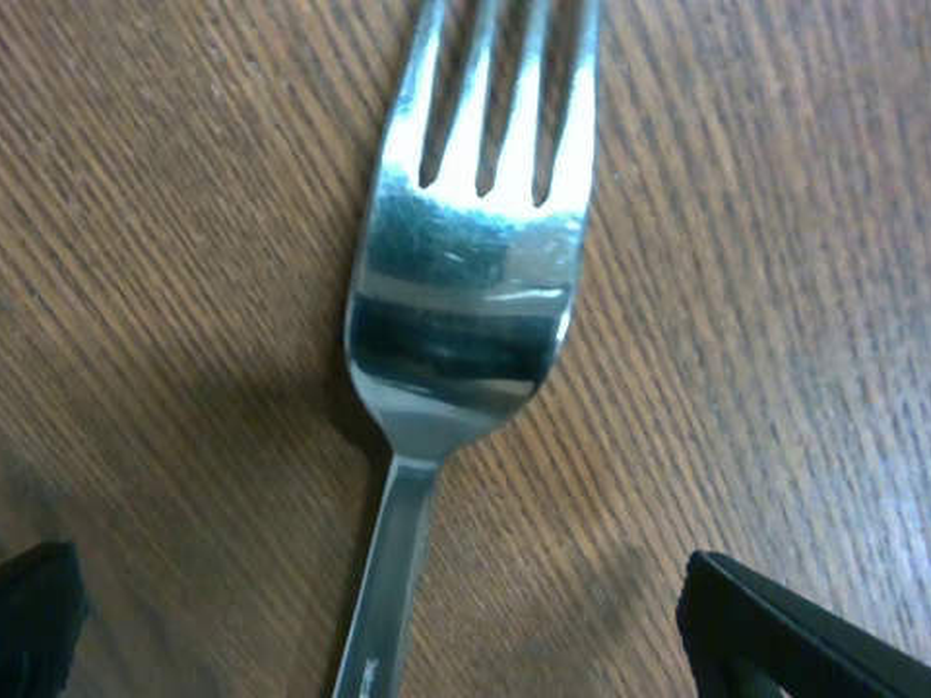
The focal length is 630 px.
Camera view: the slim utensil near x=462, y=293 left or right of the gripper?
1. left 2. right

2. right

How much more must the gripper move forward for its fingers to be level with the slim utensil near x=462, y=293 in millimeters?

5 millimeters

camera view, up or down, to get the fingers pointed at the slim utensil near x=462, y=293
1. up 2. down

1. up

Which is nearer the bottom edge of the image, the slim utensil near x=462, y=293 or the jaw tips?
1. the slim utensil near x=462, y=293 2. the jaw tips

2. the jaw tips

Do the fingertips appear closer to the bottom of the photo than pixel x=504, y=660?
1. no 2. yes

1. no

